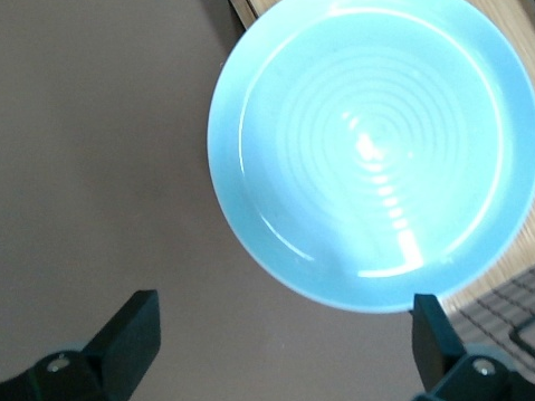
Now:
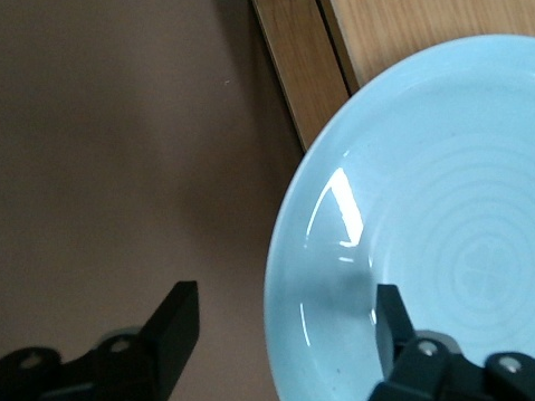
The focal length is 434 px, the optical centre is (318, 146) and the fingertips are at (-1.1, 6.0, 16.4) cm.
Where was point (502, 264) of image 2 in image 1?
[386, 134]
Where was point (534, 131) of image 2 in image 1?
[397, 39]
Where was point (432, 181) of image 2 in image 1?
[324, 83]
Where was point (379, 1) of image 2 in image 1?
out of view
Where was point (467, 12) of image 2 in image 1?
out of view
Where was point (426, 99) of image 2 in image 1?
[307, 28]
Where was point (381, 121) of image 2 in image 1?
[277, 47]
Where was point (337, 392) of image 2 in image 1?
[277, 227]
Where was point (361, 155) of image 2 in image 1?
[267, 75]
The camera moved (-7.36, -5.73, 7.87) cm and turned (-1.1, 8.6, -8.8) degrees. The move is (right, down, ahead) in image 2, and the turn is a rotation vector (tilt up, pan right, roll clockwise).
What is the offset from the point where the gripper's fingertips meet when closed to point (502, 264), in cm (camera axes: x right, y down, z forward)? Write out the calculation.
In image 1: (386, 134)
Lens distortion: small
Without the rotation = (386, 134) rotated by (1.1, -8.6, 8.8) degrees = (322, 131)
Disparity in x = 322 - 502 = -180 px
Pixels from centre = 322 - 318 = 4 px
Depth = (focal length × move right - pixels from centre × move ahead) / disparity = (434 × (-7.36) - 4 × 7.87) / (-180) = (-3194.24 - 31.48) / (-180) = -3225.72 / (-180) = 17.9 cm
Right of the camera = (x - centre x) × depth / focal length = (502 - 318) × 17.9 / 434 = 7.6 cm
Down from the camera = (y - centre y) × depth / focal length = (264 - 146) × 17.9 / 434 = 4.9 cm
Offset = (right, down, depth) - fingertips = (7.6, 4.9, 17.9) - (-1.1, 6.0, 16.4) = (8.7, -1.1, 1.5) cm
Between the fingers? no
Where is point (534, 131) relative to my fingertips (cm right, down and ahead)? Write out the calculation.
In image 1: (397, 39)
Lens distortion: small
Without the rotation = (397, 39) rotated by (1.1, -8.6, 8.8) degrees = (347, 40)
Disparity in x = 347 - 534 = -187 px
Pixels from centre = 347 - 318 = 29 px
Depth = (focal length × move right - pixels from centre × move ahead) / disparity = (434 × (-7.36) - 29 × 7.87) / (-187) = (-3194.24 - 228.23) / (-187) = -3422.47 / (-187) = 18.3 cm
Right of the camera = (x - centre x) × depth / focal length = (534 - 318) × 18.3 / 434 = 9.1 cm
Down from the camera = (y - centre y) × depth / focal length = (131 - 146) × 18.3 / 434 = -0.6 cm
Offset = (right, down, depth) - fingertips = (9.1, -0.6, 18.3) - (-1.1, 6.0, 16.4) = (10.2, -6.6, 1.9) cm
Between the fingers? no
